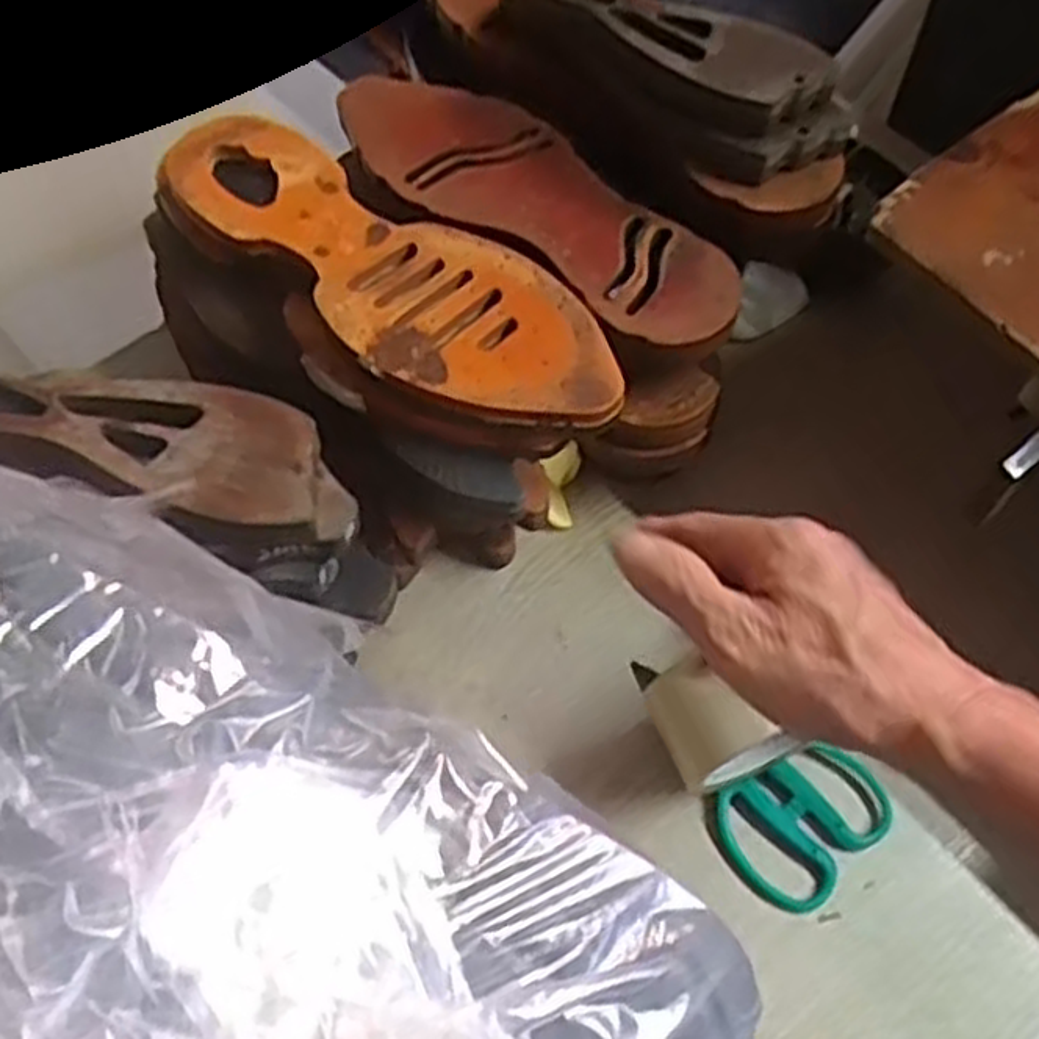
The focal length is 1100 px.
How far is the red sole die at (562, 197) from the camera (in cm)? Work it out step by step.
Opposite edges: (347, 84), (732, 324)
Actual size ≈ 26.2 cm
Size in pixels = √((732 - 347)² + (324 - 84)²) = 454 px
Distance from the camera = focal length × actual size / size in pixels = 1100 × 26.2 / 454 = 63.5 cm
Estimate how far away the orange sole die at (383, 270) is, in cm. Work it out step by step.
Opposite edges: (164, 161), (619, 408)
Actual size ≈ 27.1 cm
Size in pixels = √((619 - 164)² + (408 - 161)²) = 518 px
Distance from the camera = focal length × actual size / size in pixels = 1100 × 27.1 / 518 = 57.5 cm
